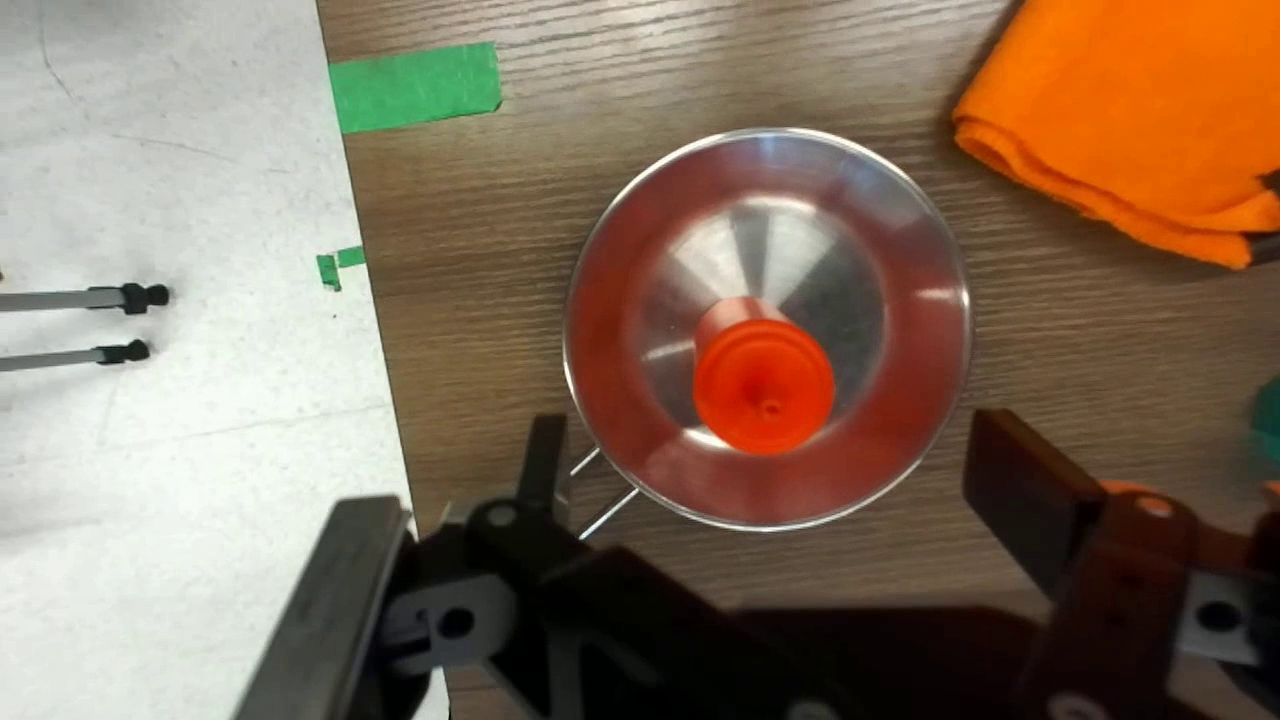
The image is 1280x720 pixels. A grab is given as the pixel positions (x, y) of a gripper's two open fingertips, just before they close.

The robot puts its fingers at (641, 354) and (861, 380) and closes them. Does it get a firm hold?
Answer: Yes

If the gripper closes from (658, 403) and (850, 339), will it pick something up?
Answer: Yes

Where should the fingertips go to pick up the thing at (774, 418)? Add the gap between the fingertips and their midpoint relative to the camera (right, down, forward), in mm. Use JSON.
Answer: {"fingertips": [[663, 410], [844, 323]], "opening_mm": 58, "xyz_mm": [32, 2, 212]}

